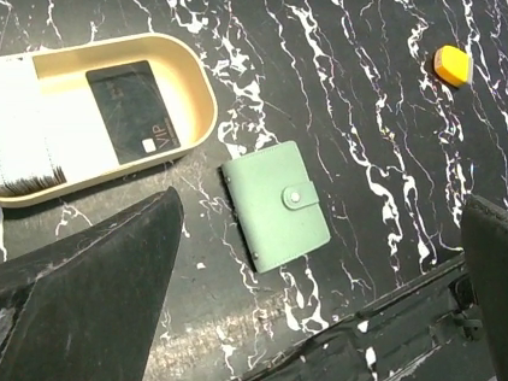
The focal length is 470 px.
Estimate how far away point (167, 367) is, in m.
0.368
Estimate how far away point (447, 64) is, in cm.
60.5
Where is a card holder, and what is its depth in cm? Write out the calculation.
Pixel: (276, 199)
Edge pixels: (258, 150), (295, 257)
Apparent size = sqrt((295 - 258)**2 + (257 - 150)**2) = 113 px
True size ~ 10.4 cm
Distance = focal length * true size / apparent size = 470 * 10.4 / 113 = 43.3 cm
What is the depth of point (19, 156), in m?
0.303
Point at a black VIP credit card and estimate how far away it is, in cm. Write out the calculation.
Pixel: (125, 91)
Edge pixels: (104, 120), (161, 98)
Apparent size = sqrt((161 - 104)**2 + (120 - 98)**2) = 61 px
True size ~ 5.1 cm
Distance = focal length * true size / apparent size = 470 * 5.1 / 61 = 39.3 cm
